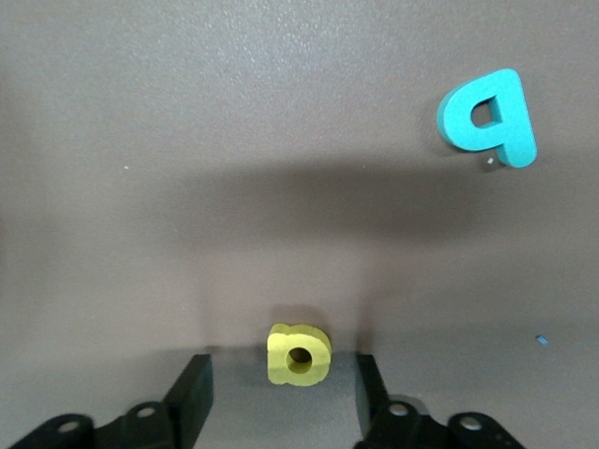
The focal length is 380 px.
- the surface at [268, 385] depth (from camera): 0.161m.
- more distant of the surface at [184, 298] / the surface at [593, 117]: The surface at [184, 298].
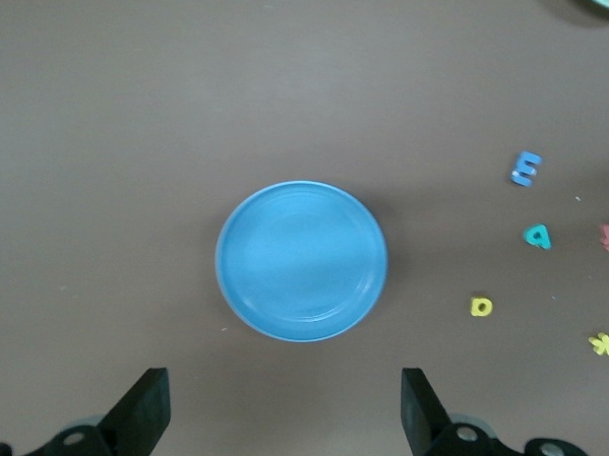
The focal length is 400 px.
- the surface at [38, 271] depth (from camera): 0.490m.
